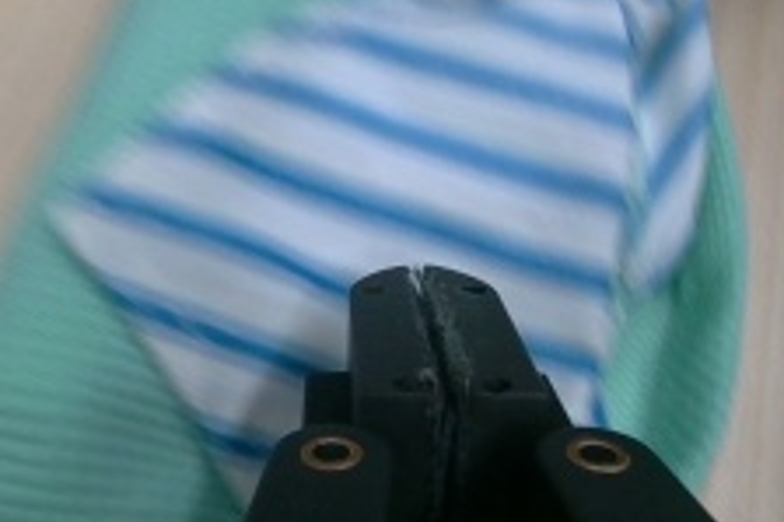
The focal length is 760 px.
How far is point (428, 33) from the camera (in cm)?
16.8
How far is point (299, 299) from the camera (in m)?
0.142
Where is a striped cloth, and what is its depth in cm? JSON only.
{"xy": [456, 124], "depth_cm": 16.3}
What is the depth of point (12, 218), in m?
0.150
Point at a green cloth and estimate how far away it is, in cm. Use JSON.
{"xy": [57, 467], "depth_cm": 13.3}
